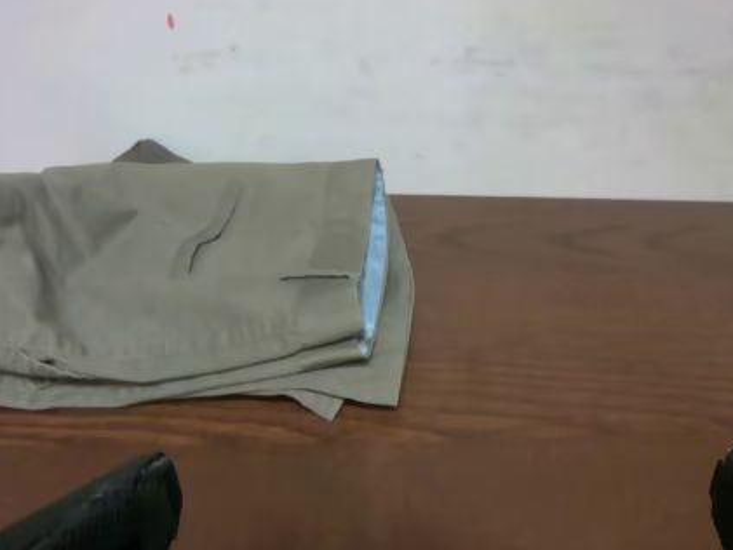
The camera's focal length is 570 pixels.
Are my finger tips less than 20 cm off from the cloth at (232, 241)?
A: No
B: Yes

A: No

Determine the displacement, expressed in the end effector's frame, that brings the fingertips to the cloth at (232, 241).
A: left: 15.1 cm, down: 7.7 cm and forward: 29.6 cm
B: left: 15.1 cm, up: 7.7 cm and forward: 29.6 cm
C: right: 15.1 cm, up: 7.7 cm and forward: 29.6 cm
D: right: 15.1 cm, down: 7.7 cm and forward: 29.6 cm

A: left: 15.1 cm, down: 7.7 cm and forward: 29.6 cm

